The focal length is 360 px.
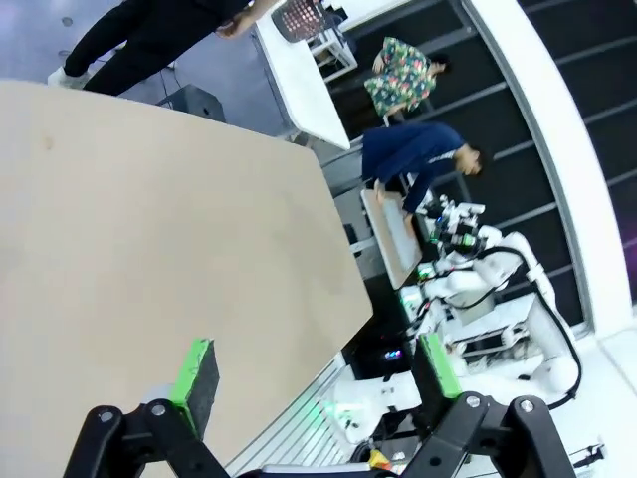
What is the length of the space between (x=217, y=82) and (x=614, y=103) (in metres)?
4.611

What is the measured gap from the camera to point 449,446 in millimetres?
85

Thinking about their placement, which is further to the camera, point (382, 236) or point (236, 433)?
point (382, 236)

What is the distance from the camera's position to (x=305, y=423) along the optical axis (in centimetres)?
88.2

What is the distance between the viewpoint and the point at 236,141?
77.8 cm

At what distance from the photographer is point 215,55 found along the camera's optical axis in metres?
2.628

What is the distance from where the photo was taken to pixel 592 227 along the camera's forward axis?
3.563m

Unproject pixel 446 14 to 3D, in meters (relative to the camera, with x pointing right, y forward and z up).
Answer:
(1.716, 3.932, 3.075)

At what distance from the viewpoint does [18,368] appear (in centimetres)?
25.5

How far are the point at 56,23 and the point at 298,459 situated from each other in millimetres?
2167

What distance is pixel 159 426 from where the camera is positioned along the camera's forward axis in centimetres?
9.1

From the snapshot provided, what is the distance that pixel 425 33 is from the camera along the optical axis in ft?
13.430

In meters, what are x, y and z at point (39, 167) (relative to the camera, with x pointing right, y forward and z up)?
(-0.341, 0.342, 0.094)

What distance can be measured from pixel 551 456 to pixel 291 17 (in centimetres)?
160.3

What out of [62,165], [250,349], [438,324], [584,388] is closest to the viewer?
[62,165]

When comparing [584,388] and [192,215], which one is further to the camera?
[584,388]

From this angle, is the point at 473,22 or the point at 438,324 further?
the point at 473,22

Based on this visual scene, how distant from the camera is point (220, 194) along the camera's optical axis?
2.183ft

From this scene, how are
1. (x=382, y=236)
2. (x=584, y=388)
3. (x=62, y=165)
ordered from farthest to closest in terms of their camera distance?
(x=584, y=388) > (x=382, y=236) > (x=62, y=165)

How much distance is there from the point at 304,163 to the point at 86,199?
75.2 centimetres

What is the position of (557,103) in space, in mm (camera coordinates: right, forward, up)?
(2972, 3540, 1753)

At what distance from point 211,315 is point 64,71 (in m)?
1.339

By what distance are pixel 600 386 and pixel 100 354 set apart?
4.347 metres
